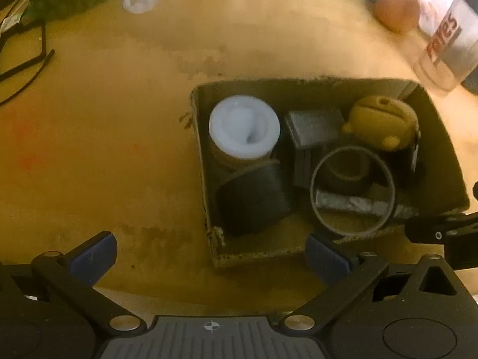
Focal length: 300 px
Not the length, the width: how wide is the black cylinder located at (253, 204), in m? 0.056 metres.
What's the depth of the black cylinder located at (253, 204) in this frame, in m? 0.208 metres.
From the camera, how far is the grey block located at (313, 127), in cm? 24.1 centimetres.
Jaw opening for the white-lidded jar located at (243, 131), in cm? 5.4 centimetres.
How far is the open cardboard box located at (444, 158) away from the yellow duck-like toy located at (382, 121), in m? 0.080 metres.
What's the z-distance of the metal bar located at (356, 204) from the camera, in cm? 24.6 centimetres.
